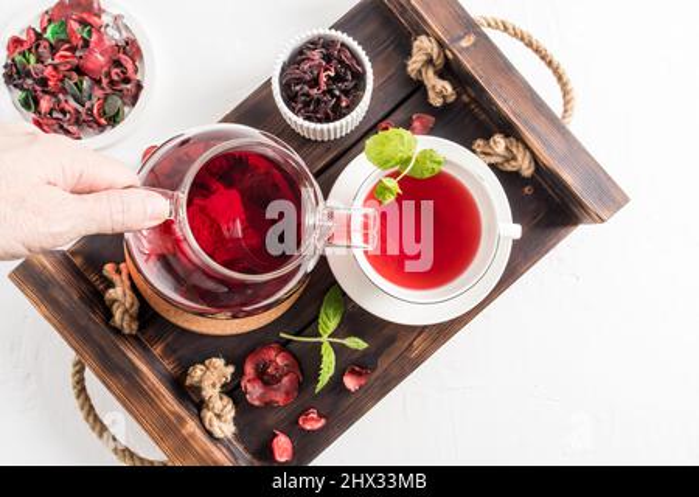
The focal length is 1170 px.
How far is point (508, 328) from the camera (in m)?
1.11
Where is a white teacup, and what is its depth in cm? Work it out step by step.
Pixel: (488, 221)
Opposite edges: (407, 300), (483, 163)
Apparent span = √((483 - 407)² + (300 - 163)²) = 157 px
Real span ≈ 11.9 cm
Distance from the camera = focal length · real span / apparent span = 1170 · 11.9 / 157 = 88.7 cm
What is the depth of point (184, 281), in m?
0.82
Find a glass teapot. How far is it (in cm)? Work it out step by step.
Pixel: (235, 227)
Opposite edges: (126, 255), (375, 212)
Apparent span = √((375 - 126)² + (255 - 212)²) = 253 px
Real span ≈ 17.5 cm
Distance from the camera = focal length · real span / apparent span = 1170 · 17.5 / 253 = 80.9 cm
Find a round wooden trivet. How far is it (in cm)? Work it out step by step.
Pixel: (204, 320)
Opposite edges: (139, 291), (274, 320)
Apparent span = √((274 - 139)² + (320 - 291)²) = 138 px
Real span ≈ 11.1 cm
Distance from the camera = focal length · real span / apparent span = 1170 · 11.1 / 138 = 94.1 cm
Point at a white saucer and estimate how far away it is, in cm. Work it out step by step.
Pixel: (398, 305)
Opposite edges: (368, 311), (480, 160)
Apparent span = √((480 - 368)² + (311 - 160)²) = 188 px
Real span ≈ 14.6 cm
Distance from the camera = focal length · real span / apparent span = 1170 · 14.6 / 188 = 90.9 cm
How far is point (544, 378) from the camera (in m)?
1.12
